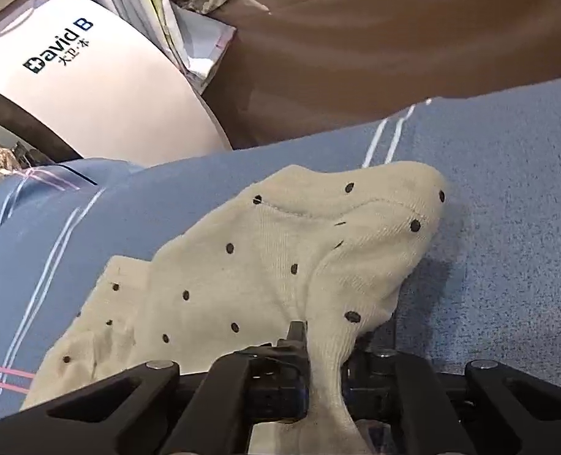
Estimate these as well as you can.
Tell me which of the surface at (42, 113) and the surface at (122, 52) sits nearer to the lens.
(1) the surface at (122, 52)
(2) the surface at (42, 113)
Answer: 2
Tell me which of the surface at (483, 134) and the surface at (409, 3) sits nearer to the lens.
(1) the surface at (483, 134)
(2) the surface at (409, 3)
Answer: 1
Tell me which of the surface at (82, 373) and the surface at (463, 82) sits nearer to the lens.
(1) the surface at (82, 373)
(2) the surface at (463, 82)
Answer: 1
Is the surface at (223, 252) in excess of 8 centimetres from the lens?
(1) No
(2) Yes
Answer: 2
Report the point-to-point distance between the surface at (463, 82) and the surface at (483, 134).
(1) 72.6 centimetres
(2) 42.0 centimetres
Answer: 1
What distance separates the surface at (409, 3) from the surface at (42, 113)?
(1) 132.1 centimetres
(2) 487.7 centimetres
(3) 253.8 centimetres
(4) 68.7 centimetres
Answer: 4
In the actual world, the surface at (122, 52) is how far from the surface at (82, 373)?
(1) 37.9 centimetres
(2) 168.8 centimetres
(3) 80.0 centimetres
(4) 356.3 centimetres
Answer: 3
